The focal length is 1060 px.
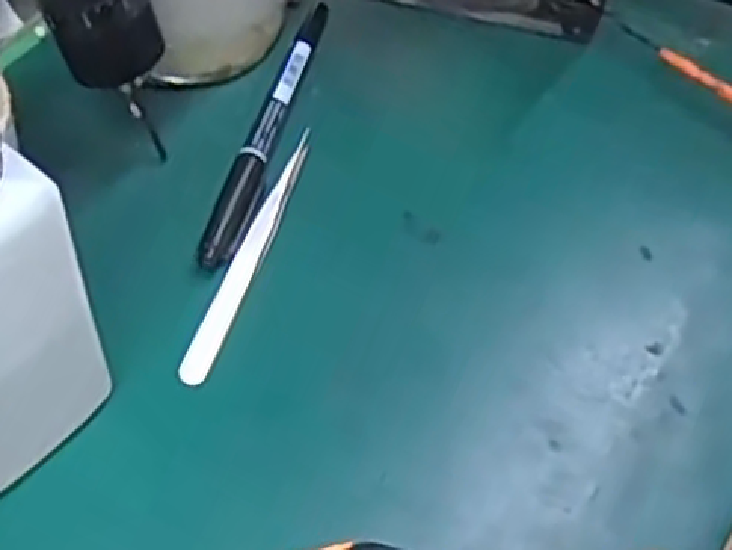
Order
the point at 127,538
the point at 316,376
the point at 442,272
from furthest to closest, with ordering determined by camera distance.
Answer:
the point at 442,272
the point at 316,376
the point at 127,538

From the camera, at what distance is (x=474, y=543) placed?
1.032ft

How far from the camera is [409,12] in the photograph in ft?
1.472

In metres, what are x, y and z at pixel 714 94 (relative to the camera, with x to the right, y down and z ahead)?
(0.136, -0.070, 0.426)

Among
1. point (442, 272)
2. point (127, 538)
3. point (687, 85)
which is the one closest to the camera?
point (127, 538)

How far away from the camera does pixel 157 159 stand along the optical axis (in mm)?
386

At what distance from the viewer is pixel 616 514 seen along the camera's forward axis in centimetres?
32.3

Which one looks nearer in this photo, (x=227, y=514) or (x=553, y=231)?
(x=227, y=514)

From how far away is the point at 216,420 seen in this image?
0.328 m

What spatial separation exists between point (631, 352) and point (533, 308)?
0.035 metres

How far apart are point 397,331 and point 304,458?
5.6cm

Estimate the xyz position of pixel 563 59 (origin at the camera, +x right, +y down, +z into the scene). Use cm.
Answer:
(8.0, -8.8, 44.0)

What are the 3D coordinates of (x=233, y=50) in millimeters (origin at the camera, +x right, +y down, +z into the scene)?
(-51, -86, 406)

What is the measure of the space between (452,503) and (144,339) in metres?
0.112

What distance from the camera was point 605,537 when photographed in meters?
0.318

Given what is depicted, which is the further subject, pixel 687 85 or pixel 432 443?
pixel 687 85

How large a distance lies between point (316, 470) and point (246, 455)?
22 mm

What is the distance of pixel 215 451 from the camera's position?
0.322 metres

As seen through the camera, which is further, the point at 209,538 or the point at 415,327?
the point at 415,327

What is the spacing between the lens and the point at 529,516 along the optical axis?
32.1 cm

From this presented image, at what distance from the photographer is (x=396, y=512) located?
317mm

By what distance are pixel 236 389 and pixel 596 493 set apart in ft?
0.376

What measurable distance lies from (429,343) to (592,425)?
5.7cm
